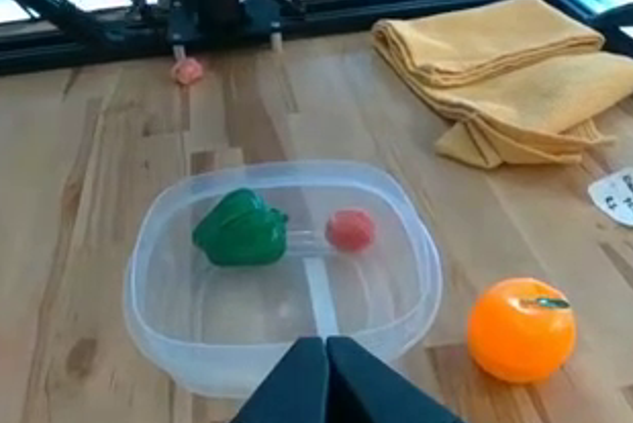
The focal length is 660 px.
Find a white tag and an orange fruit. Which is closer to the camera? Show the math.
White tag: at (631, 199), depth ~ 46.4 cm
Orange fruit: at (523, 330), depth ~ 32.5 cm
Depths: 32.5 < 46.4
Answer: orange fruit
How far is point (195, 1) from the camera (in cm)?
73.0
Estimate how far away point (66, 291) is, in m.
0.438
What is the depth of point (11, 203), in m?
0.526
